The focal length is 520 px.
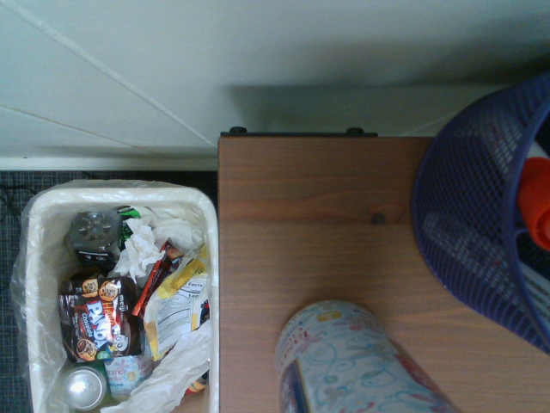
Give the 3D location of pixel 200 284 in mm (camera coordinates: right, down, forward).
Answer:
(-90, 93, 634)

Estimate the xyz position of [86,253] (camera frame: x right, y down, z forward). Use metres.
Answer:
(-0.252, 0.061, 0.701)

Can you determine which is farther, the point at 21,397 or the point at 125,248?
the point at 21,397

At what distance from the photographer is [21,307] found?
0.626m

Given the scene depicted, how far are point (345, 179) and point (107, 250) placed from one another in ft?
1.745

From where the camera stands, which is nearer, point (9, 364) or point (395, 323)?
point (395, 323)

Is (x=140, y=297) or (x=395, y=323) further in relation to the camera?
(x=140, y=297)

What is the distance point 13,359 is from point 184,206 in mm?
653

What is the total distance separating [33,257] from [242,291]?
0.460 meters

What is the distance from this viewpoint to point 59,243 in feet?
2.176

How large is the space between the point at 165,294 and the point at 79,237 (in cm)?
16.6

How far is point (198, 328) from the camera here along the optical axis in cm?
72.8

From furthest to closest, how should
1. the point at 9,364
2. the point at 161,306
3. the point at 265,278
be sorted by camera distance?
the point at 9,364 > the point at 161,306 > the point at 265,278

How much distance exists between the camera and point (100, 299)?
0.672m

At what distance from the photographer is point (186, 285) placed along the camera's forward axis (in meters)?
0.632

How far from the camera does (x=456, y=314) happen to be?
25.0cm

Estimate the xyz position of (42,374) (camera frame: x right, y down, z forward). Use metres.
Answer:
(-0.276, 0.199, 0.626)

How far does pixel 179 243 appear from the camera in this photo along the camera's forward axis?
0.693 meters

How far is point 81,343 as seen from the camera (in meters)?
0.676

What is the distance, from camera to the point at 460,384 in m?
0.253

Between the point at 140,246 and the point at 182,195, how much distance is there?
0.336 feet

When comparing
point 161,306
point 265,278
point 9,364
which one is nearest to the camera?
point 265,278

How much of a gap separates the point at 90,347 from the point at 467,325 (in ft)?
1.814
